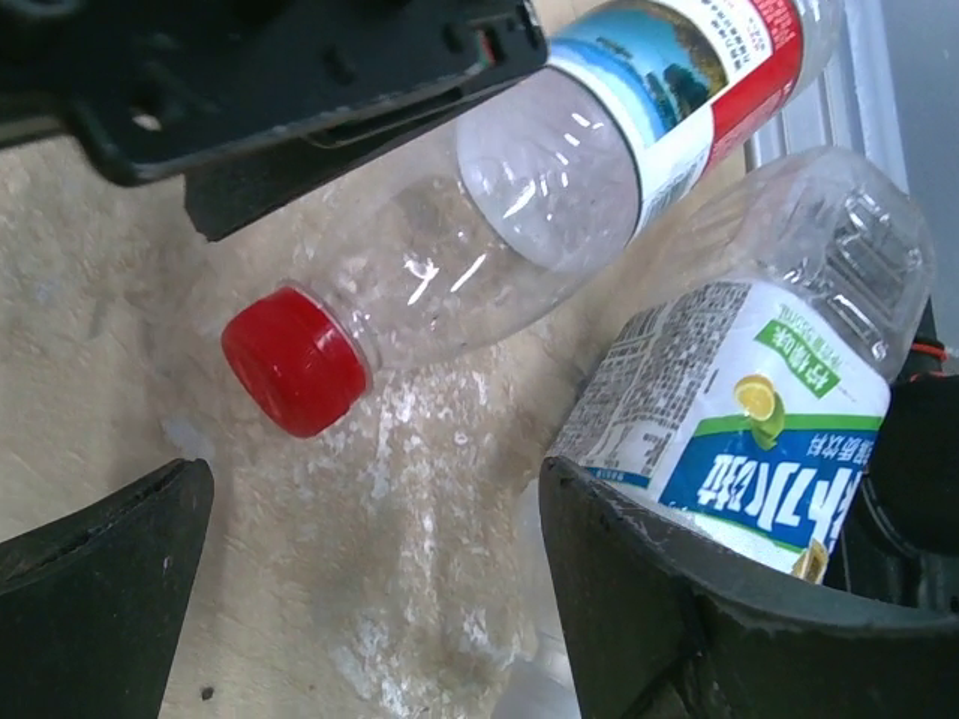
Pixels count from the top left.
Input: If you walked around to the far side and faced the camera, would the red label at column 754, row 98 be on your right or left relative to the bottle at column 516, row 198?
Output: Left.
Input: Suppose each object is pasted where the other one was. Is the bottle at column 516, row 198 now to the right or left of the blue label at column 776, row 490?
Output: Right.
